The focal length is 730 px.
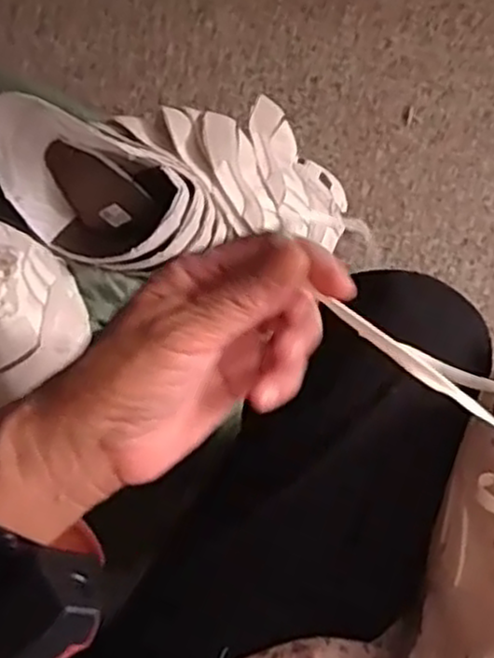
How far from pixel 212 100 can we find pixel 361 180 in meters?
0.255

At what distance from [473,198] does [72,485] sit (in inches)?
29.98

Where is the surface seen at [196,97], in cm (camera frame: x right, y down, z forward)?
(-7.2, -33.7, 104.5)

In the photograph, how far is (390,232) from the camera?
0.929 m

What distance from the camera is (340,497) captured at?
1.453 ft

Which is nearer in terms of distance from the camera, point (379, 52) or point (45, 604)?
point (45, 604)

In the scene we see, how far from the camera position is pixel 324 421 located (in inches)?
17.16

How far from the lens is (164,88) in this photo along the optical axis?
1.059 metres

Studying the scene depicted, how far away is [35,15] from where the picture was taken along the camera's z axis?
113.1 centimetres

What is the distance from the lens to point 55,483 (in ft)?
0.996

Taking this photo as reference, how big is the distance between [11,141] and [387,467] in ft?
1.629

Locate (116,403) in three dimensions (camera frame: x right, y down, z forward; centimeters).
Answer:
(-4.8, 2.7, 28.8)

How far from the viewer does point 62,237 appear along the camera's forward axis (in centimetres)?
80.2

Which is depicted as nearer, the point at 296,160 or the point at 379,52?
the point at 296,160

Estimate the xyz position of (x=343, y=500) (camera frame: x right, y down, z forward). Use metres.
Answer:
(0.059, 0.102, 0.443)

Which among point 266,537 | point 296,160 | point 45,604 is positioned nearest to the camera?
point 45,604

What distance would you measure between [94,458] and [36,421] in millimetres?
26

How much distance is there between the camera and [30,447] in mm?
298

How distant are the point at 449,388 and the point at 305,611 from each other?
18.9 cm

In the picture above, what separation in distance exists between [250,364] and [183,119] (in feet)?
1.607

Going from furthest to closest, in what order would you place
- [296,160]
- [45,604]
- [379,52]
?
[379,52]
[296,160]
[45,604]

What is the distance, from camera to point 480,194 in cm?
93.2
